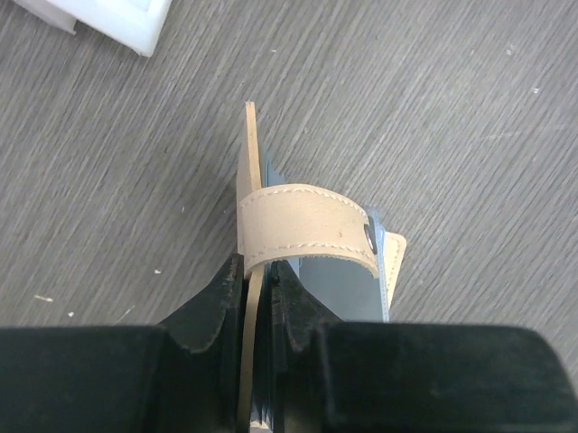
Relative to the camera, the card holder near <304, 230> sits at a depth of 0.106 meters.
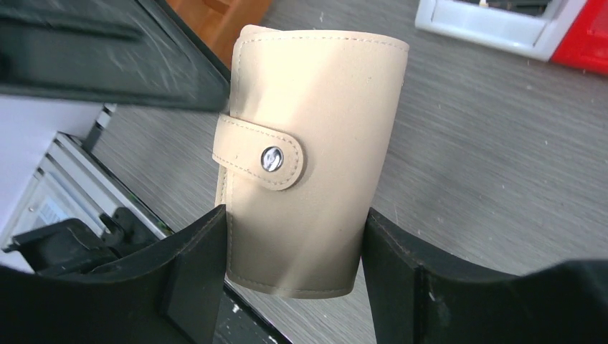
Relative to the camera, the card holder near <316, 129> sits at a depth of 0.115 meters.
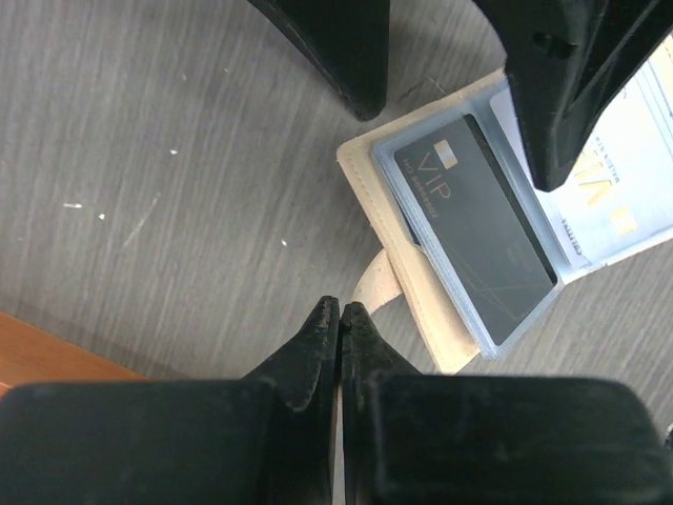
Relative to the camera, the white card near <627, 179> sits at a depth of 0.188 meters.
